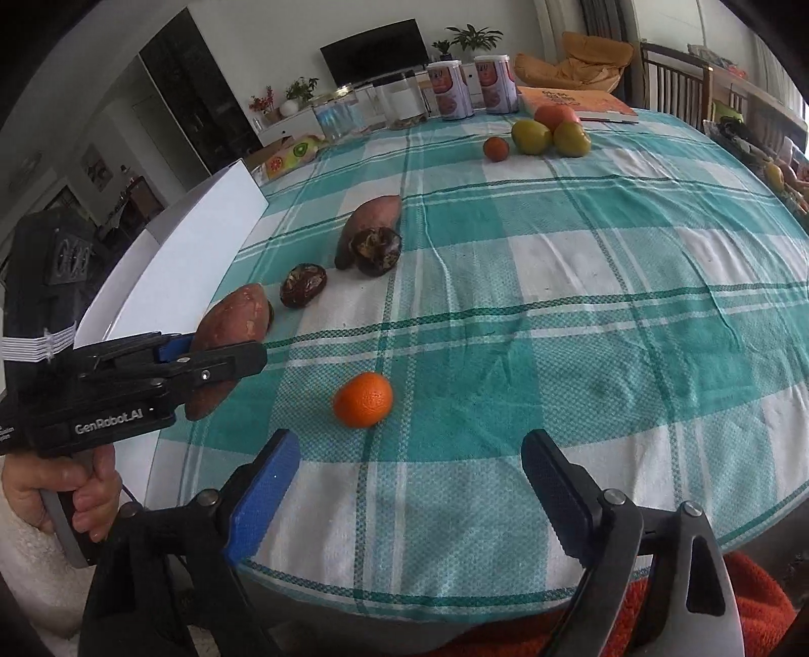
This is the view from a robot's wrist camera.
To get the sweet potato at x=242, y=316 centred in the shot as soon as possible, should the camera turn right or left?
left

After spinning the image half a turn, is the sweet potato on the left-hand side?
no

